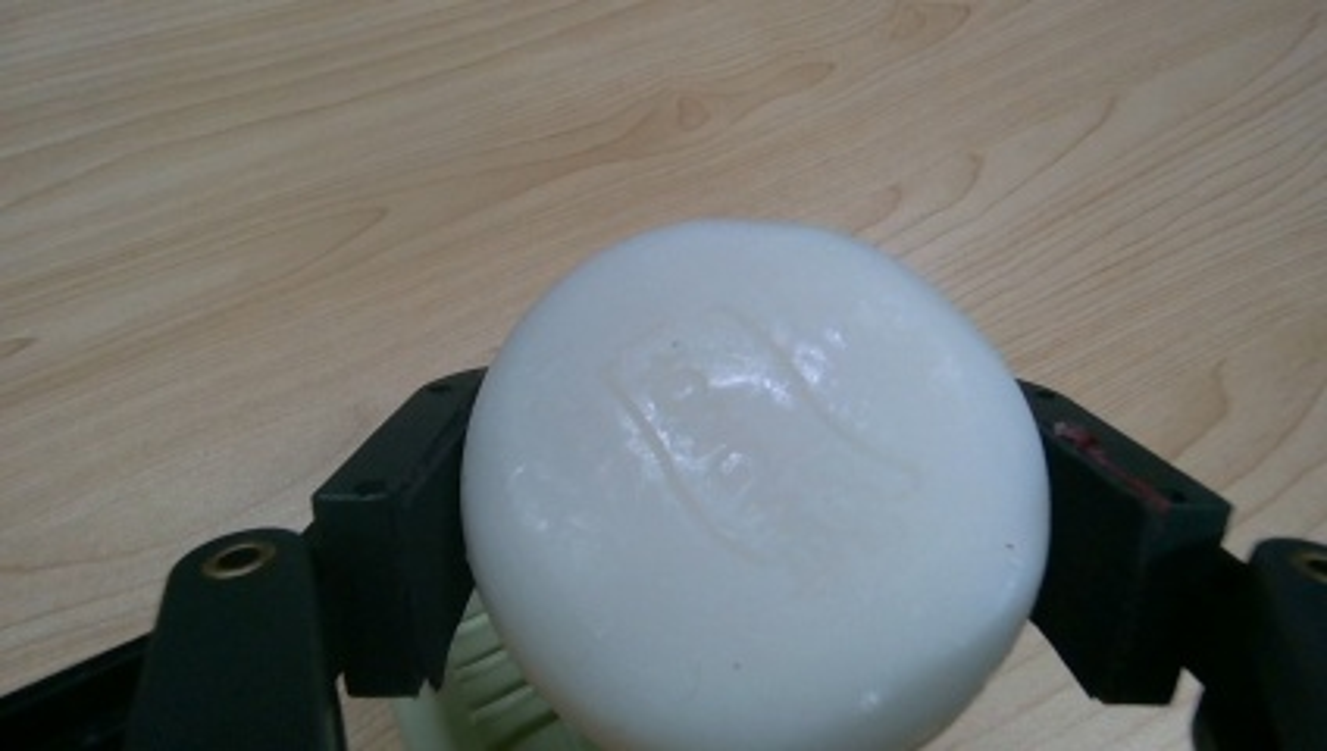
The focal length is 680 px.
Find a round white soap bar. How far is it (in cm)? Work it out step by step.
Pixel: (758, 511)
Endpoints: (464, 486), (1046, 486)
Size in pixels = 1046 - 464 = 582 px
Physical size ≈ 6.2 cm
Distance = focal length · physical size / size in pixels = 680 · 6.2 / 582 = 7.2 cm
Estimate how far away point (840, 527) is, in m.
0.066
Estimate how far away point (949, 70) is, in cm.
24.7
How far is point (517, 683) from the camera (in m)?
0.139
